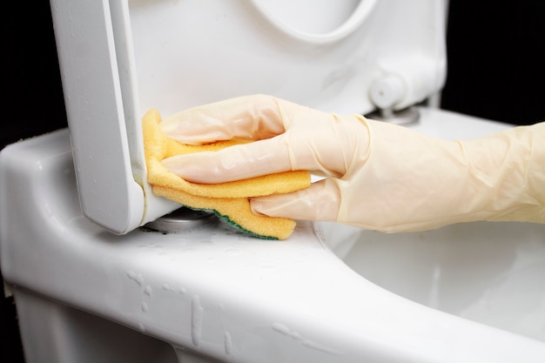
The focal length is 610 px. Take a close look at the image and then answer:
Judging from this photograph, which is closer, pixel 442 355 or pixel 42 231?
pixel 442 355

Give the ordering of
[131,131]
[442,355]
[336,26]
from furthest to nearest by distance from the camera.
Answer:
[336,26]
[131,131]
[442,355]

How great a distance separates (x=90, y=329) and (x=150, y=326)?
17 centimetres

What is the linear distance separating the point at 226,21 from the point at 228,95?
0.08 meters

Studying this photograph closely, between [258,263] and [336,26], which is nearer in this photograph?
[258,263]

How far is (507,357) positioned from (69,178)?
1.38ft

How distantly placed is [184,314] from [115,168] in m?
0.14

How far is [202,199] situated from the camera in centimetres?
54

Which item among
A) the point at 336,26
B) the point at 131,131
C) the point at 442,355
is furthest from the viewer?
the point at 336,26

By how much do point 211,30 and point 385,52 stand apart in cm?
39

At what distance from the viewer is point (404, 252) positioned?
779mm

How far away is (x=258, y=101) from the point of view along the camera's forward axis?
56 centimetres

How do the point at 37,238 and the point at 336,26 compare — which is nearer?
the point at 37,238

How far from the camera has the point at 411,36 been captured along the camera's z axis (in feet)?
3.10

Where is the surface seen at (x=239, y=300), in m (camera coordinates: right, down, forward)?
(-0.03, 0.10, 0.49)

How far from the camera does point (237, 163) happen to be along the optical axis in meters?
0.53

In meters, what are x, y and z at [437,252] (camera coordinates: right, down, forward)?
(0.21, 0.09, 0.77)

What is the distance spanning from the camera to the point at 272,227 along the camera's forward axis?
1.86ft

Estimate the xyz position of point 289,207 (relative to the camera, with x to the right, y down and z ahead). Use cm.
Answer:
(2, 2, 56)

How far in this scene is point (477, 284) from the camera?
74cm

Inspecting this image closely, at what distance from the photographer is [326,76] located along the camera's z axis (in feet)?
2.66

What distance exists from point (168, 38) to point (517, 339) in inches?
15.8

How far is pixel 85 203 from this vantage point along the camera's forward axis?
21.0 inches
